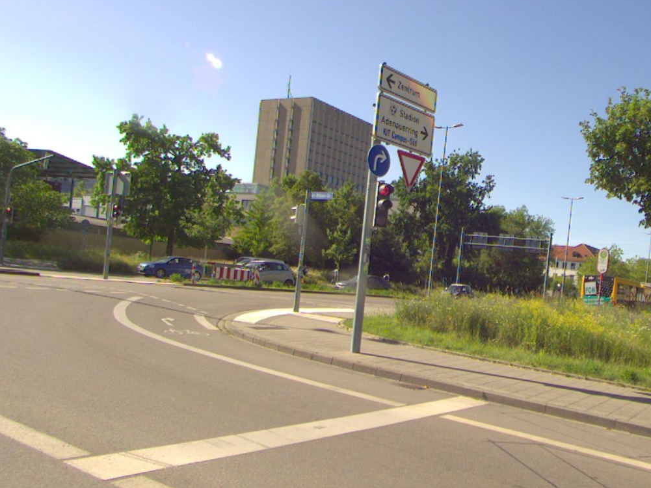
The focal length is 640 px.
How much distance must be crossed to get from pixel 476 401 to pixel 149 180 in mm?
47809

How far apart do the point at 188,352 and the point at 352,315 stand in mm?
9367

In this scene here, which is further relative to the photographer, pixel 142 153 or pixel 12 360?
pixel 142 153

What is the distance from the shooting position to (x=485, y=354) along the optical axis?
12.8m

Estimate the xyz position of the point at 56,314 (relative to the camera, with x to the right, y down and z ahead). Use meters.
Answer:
(-5.50, 1.45, 14.36)

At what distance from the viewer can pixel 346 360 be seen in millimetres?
11200

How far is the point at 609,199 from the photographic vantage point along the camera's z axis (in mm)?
27085

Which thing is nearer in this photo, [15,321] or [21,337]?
[21,337]

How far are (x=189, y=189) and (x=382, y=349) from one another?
42236 millimetres

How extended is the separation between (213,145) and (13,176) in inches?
730

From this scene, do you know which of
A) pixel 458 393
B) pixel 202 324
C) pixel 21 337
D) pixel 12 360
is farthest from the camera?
pixel 202 324

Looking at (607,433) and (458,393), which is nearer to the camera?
(607,433)

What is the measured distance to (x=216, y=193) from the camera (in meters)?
55.4

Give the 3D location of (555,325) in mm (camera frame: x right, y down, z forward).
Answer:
(5084, 1724, 13557)

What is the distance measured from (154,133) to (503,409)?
50.0 m

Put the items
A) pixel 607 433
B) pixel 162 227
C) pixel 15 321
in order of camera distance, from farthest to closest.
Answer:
pixel 162 227 → pixel 15 321 → pixel 607 433

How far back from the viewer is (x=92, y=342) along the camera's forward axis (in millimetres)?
11037

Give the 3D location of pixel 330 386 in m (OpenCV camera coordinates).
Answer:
(0.08, 1.97, 9.20)

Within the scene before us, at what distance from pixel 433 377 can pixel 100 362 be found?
489 cm

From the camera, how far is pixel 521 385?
10068 millimetres

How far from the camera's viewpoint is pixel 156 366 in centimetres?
943

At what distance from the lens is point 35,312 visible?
1429cm

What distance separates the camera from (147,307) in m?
17.6
